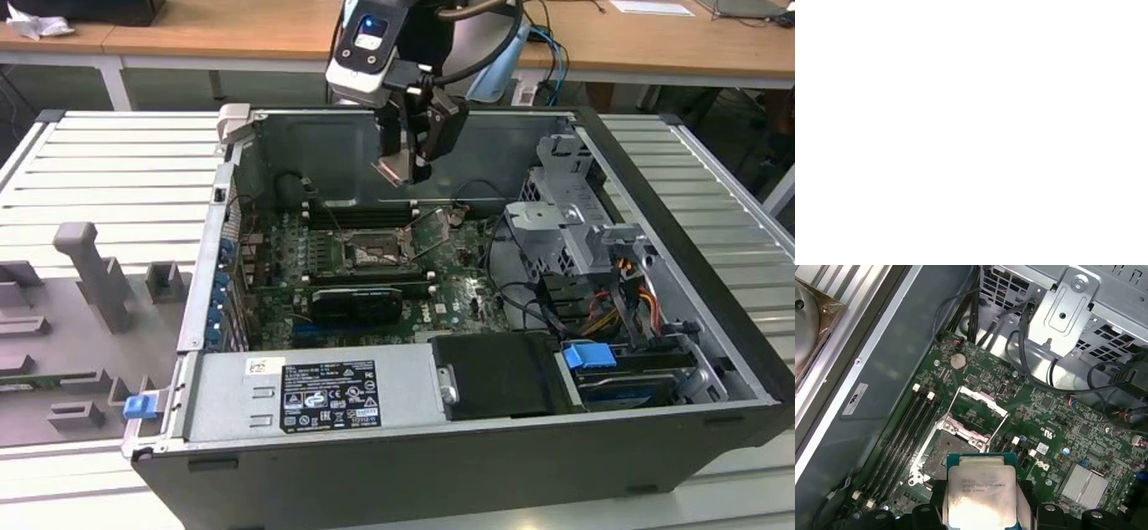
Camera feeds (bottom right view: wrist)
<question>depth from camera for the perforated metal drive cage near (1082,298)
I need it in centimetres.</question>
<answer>23.6 cm.</answer>
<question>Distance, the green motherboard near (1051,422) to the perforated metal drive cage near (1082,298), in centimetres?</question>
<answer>14.8 cm.</answer>
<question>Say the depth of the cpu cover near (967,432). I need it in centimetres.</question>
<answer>30.0 cm.</answer>
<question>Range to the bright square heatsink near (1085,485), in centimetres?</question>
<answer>29.6 cm.</answer>
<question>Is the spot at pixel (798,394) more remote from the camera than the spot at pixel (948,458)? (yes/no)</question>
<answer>Yes.</answer>
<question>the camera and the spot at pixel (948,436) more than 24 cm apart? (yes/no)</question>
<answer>Yes.</answer>
